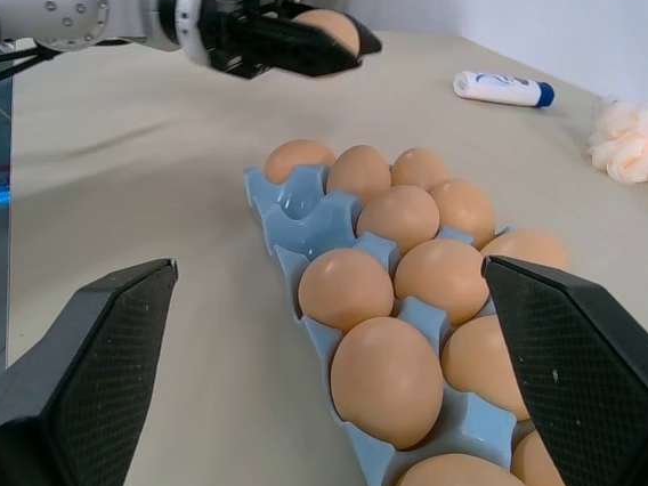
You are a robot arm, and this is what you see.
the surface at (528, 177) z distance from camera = 43 cm
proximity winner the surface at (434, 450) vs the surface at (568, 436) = the surface at (568, 436)
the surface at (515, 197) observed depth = 39 cm
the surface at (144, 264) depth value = 10 cm
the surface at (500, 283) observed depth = 10 cm
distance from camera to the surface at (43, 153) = 33 cm
